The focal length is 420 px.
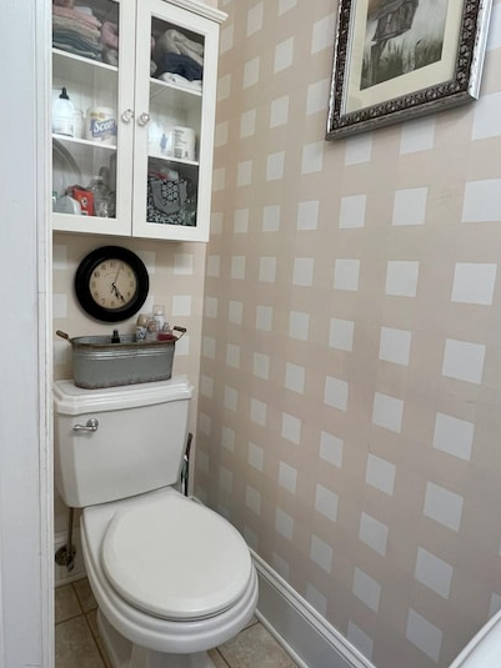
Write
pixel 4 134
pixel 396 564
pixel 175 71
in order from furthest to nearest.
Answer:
1. pixel 175 71
2. pixel 396 564
3. pixel 4 134

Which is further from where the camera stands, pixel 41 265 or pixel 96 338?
pixel 96 338

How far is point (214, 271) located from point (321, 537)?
920 mm

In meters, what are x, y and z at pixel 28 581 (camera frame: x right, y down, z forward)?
(-0.28, 0.31, 0.51)

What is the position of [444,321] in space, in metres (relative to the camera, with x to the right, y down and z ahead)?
(0.39, -0.03, 0.91)

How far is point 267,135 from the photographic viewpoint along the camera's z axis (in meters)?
1.28

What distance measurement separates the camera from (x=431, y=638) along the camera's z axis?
3.10 feet

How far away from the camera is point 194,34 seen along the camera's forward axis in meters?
1.25

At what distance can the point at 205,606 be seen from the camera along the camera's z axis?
896 mm

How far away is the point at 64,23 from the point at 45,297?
3.36 ft

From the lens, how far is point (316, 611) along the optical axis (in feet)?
3.89

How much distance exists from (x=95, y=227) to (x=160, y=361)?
457mm

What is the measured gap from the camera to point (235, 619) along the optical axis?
94cm

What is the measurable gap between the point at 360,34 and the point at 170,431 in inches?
46.7

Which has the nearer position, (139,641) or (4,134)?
(4,134)

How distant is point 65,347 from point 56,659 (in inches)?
35.7

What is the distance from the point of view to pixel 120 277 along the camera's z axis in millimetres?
1379

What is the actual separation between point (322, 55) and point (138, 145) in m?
0.55

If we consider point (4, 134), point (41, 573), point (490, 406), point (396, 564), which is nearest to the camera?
point (4, 134)

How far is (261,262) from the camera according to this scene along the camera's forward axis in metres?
1.32

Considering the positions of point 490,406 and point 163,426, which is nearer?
point 490,406

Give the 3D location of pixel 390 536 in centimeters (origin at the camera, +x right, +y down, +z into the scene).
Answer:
(32, 47, 101)

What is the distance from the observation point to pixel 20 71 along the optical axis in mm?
421
